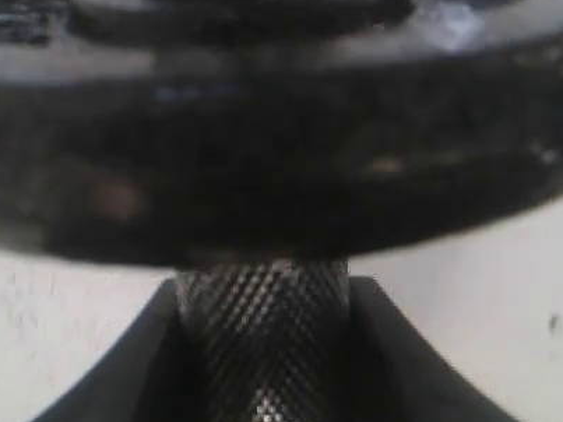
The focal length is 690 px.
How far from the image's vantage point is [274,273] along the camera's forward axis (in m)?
0.086

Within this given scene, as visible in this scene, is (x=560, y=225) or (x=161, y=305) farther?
(x=560, y=225)

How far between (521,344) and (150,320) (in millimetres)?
163

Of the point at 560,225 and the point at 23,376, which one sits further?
the point at 560,225

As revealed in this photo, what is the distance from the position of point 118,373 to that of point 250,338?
0.054ft

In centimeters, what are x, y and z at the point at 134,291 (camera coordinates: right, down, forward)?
(-4.3, 2.3, 20.2)

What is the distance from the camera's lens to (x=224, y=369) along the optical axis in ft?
0.295

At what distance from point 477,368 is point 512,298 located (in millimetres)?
25

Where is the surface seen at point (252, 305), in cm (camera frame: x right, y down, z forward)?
(-0.4, 1.2, 8.7)

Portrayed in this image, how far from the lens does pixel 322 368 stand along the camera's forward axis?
9.2cm

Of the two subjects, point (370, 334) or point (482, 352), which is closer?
point (370, 334)

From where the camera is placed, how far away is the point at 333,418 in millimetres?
95

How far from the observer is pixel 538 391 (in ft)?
0.754

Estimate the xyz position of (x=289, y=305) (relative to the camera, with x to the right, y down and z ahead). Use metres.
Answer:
(0.001, 0.012, 0.088)

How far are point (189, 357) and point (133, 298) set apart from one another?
0.109 meters

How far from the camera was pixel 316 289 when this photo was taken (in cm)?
8.9

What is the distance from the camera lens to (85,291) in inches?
7.81

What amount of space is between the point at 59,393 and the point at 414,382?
14.0 cm

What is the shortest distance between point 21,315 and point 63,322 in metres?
0.012

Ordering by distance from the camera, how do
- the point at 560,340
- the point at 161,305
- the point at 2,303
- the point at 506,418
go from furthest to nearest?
1. the point at 560,340
2. the point at 2,303
3. the point at 161,305
4. the point at 506,418

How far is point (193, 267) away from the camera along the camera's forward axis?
0.081 meters

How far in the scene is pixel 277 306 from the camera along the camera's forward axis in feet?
0.286

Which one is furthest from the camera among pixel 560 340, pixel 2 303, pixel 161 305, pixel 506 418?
pixel 560 340
